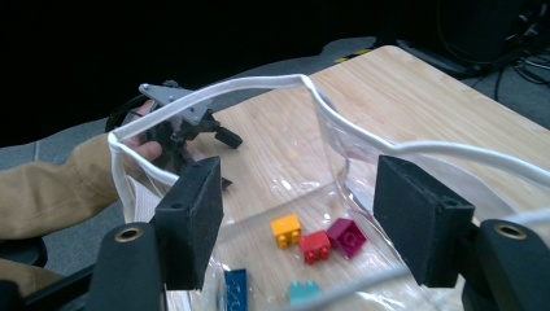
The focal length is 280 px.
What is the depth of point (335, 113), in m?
0.19
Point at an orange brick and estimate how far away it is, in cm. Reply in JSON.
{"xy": [286, 230], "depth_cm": 31.6}
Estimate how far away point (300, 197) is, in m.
0.38
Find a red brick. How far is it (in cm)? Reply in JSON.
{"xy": [314, 248], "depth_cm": 30.0}
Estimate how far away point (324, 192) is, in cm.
38.1
